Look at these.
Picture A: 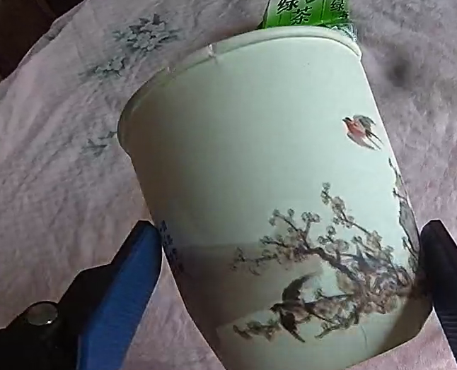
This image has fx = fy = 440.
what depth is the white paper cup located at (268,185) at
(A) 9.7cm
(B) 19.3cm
A
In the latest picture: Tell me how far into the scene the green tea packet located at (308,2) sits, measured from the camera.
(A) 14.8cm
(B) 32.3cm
B
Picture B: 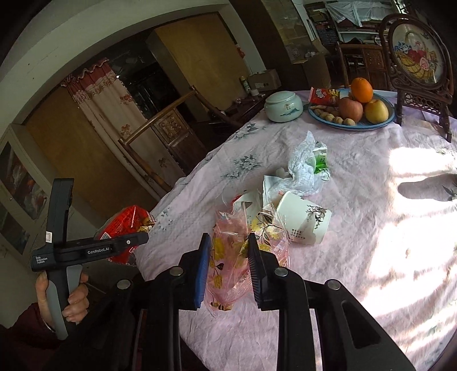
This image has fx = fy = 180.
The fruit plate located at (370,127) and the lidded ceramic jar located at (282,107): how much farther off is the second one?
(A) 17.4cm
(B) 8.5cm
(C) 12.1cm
A
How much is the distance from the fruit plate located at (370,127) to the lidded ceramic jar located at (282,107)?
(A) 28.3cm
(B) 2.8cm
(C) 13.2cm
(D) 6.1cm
A
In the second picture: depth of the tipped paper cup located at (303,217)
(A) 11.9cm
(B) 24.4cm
B
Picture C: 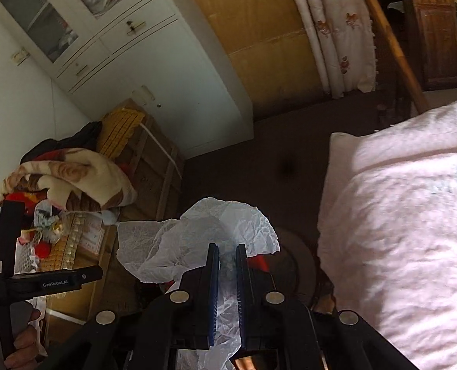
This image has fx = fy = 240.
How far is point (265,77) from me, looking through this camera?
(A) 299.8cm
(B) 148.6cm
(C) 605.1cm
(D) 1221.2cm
B
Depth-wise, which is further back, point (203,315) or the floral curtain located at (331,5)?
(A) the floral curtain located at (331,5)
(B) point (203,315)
A
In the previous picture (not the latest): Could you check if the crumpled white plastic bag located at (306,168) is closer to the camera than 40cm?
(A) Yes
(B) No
A
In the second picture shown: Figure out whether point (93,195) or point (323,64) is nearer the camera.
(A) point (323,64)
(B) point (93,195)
B
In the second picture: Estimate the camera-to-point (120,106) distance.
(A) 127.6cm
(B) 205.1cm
A
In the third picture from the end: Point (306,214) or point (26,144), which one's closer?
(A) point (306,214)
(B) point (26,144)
A
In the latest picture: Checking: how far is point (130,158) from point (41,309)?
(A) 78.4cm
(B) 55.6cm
A
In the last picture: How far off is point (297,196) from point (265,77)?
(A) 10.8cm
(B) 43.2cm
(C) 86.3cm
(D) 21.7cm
C
